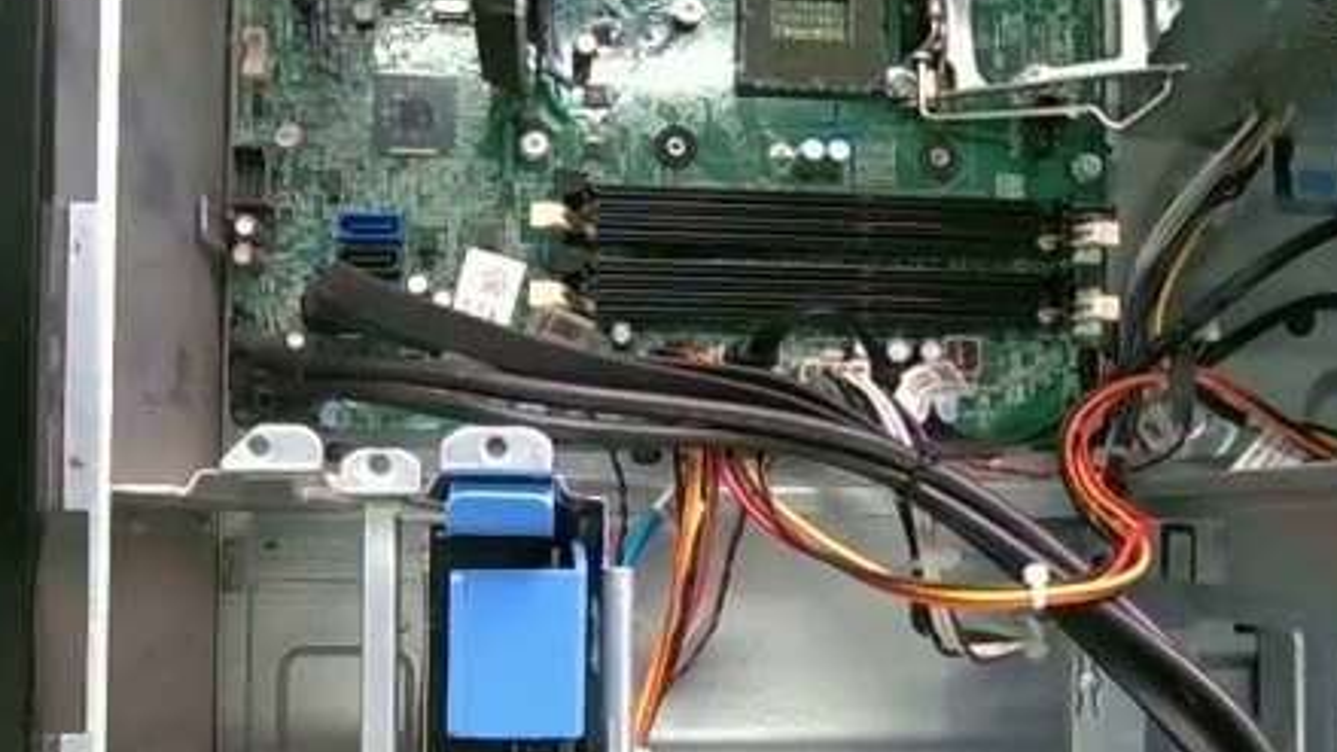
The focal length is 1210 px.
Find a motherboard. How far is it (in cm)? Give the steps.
Position in the image: (829, 62)
Endpoints: (231, 85), (1059, 97)
Size in the image = sqrt((1059 - 231)**2 + (97 - 85)**2) = 828 px
Actual size ~ 22.9 cm
Distance from the camera = focal length * actual size / size in the image = 1210 * 22.9 / 828 = 33.5 cm
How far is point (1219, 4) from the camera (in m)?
0.30
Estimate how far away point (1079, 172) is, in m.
0.34
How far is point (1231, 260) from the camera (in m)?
0.35
